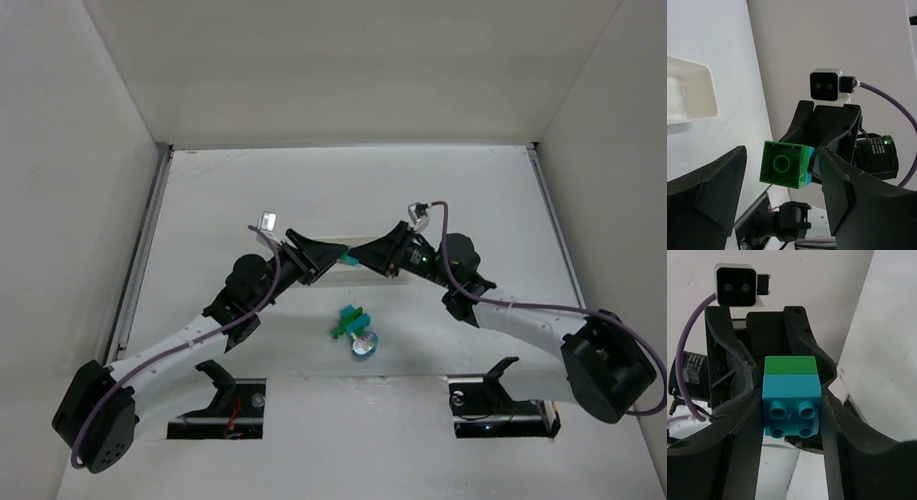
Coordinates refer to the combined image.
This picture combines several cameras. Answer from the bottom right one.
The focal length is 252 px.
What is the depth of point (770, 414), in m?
0.131
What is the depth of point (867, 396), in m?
0.531
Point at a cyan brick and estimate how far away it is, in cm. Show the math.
Position in the image: (789, 407)
Edge pixels: (792, 374), (792, 434)
Apparent size = 434 − 374 = 60 px
Actual size ≈ 3.4 cm
Distance from the camera = focal length × actual size ÷ apparent size = 252 × 3.4 ÷ 60 = 14.3 cm
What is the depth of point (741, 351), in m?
0.181
